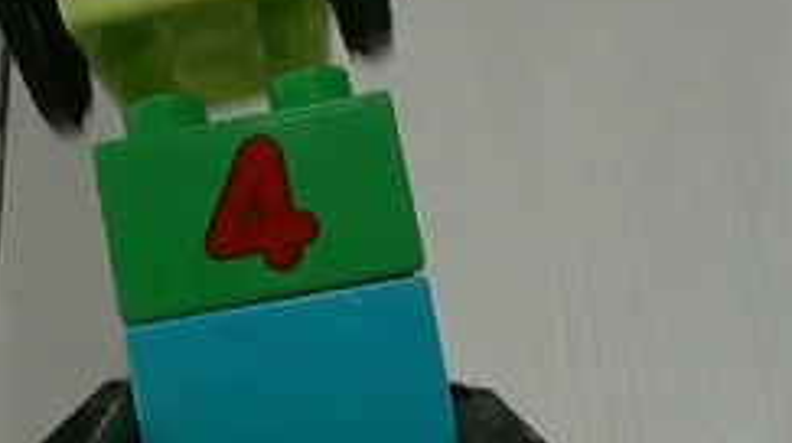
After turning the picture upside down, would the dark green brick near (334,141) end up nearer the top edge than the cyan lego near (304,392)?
No
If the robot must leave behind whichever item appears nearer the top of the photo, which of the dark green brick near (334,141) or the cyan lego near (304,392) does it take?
The cyan lego
